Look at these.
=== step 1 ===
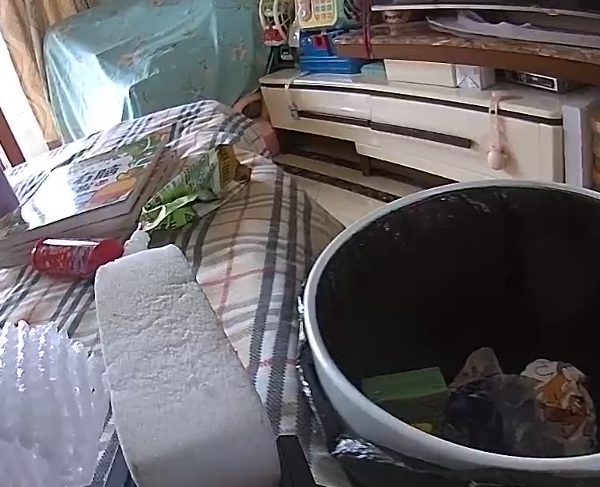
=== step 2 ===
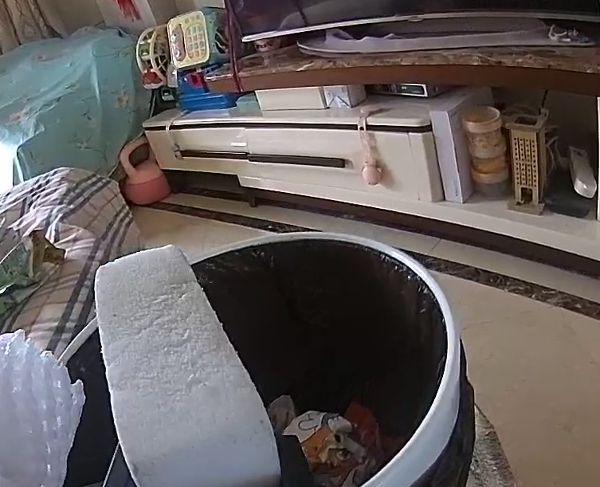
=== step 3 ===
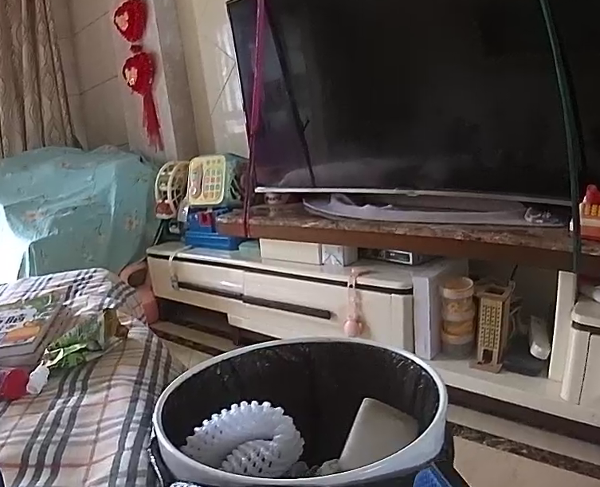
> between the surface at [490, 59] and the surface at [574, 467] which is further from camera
The surface at [490, 59].
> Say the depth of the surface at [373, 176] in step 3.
~146 centimeters.
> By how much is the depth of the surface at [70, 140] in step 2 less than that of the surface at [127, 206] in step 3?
28 centimeters.
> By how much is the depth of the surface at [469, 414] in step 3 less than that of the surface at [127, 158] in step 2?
66 centimeters.
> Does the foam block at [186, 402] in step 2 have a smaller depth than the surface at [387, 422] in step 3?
Yep.
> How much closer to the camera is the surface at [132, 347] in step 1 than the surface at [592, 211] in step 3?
85 centimeters.
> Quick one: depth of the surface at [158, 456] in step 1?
~8 centimeters.
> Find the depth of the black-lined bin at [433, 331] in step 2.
~22 centimeters.
